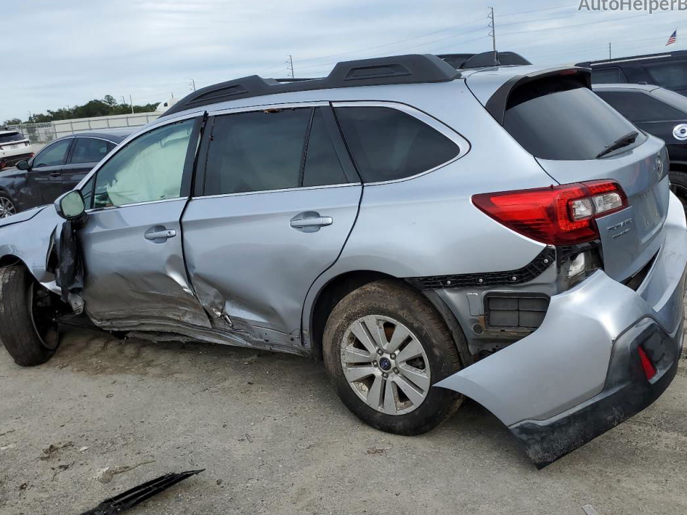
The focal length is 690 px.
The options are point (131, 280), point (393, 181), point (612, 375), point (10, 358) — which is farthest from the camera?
point (10, 358)

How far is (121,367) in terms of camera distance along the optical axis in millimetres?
4948

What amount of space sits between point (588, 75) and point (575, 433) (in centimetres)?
210

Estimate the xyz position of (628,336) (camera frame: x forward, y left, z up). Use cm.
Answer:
(276, -116, -32)

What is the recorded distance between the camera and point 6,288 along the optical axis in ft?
16.4

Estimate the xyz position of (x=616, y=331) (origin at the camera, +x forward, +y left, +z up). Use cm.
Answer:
(274, -110, -30)

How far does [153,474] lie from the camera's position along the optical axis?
342cm

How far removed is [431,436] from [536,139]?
1.55 meters

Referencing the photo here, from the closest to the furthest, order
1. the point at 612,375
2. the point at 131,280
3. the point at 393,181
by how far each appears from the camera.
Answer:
the point at 612,375 < the point at 393,181 < the point at 131,280

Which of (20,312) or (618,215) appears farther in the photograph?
(20,312)

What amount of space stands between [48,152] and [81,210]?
7289 millimetres

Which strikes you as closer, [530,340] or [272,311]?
[530,340]

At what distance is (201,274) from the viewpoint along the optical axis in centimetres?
404

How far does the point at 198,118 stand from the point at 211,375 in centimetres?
167

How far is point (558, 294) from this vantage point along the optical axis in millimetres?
2848

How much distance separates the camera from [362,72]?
3626 millimetres

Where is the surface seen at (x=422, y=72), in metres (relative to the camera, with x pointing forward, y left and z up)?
(3.43, -0.39, 0.92)

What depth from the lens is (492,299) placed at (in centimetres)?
299

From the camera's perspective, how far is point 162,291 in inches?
171

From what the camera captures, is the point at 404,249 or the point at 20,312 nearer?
the point at 404,249

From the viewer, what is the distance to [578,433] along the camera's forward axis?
2.84 metres

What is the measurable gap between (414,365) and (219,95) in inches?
81.3

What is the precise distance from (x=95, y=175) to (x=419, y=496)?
3.09 meters
